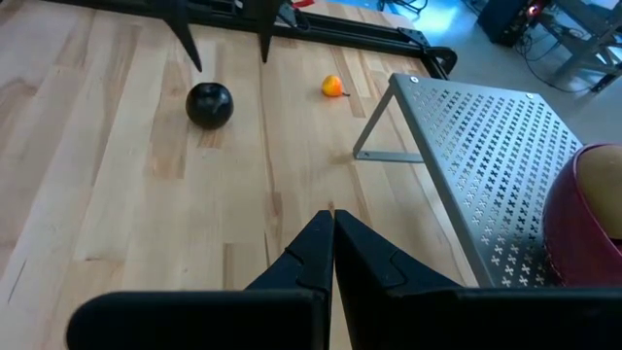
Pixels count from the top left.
1. Could you estimate how far the spot at x=365, y=130 is from the camera?
0.415 metres
2. If I'm looking through this camera, how far away is the spot at x=491, y=64?
2.706 metres
3. Is it more than 2 metres from the camera to the spot at x=535, y=50? (yes/no)
yes
4. From where this photo was taken, how far away is the spot at x=168, y=41?
0.499 metres
5. what depth is the spot at x=170, y=122 at
0.402 metres
